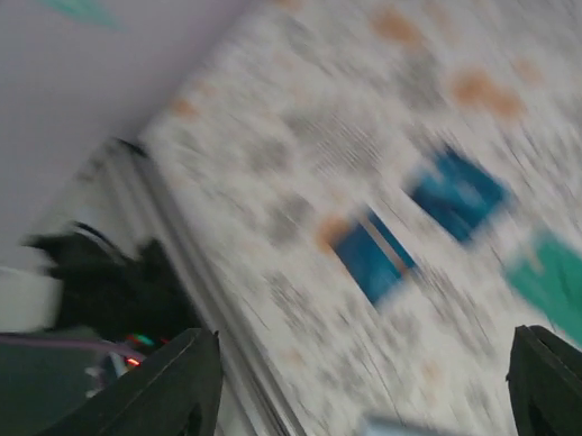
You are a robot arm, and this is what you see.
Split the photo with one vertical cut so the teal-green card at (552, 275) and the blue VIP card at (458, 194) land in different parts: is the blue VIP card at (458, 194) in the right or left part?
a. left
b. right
a
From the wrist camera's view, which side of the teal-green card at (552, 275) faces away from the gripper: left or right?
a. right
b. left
a
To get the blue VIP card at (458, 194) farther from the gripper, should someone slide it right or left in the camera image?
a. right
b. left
a
